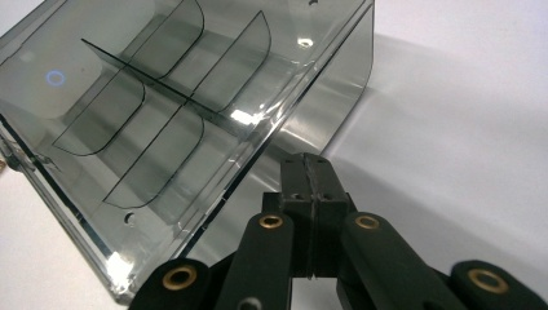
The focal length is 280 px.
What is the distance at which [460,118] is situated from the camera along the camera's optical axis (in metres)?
0.12

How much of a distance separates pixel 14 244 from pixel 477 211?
0.24 metres

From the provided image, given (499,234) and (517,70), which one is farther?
(517,70)

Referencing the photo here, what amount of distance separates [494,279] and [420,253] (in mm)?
48

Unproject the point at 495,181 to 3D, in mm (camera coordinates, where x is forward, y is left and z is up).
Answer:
(101, -81, -10)

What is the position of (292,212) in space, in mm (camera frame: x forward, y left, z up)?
(76, -5, -16)

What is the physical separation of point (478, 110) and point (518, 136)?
0.054ft

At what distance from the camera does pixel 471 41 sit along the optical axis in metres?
0.13

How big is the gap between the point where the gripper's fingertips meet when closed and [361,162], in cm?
3.0

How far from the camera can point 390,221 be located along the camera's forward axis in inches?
4.20

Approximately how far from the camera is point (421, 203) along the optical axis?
106 mm

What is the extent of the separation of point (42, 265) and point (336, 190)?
17.0cm

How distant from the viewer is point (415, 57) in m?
0.13

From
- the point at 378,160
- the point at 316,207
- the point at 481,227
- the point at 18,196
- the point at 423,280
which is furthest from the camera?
the point at 18,196

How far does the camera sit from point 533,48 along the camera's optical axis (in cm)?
11.8

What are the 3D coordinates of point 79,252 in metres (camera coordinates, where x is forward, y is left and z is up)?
(0.143, 0.099, -0.050)

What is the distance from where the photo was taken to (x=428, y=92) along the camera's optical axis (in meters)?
0.12

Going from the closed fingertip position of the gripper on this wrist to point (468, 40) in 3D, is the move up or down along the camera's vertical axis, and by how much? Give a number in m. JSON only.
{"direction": "up", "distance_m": 0.059}

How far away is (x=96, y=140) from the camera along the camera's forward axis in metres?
0.19

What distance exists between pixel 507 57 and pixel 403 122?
0.05m

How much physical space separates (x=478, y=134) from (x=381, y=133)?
0.04 m

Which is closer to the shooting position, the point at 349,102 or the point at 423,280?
the point at 423,280

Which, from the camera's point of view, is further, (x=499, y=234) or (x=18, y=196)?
(x=18, y=196)

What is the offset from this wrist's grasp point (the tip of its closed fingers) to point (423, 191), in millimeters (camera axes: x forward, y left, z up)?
(-5, -49, -8)

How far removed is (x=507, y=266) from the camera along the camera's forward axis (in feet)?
0.29

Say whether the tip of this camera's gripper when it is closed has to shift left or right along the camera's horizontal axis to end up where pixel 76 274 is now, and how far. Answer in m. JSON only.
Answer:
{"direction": "left", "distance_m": 0.109}

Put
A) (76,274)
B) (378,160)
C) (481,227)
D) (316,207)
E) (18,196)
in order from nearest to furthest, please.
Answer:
(316,207), (481,227), (378,160), (76,274), (18,196)
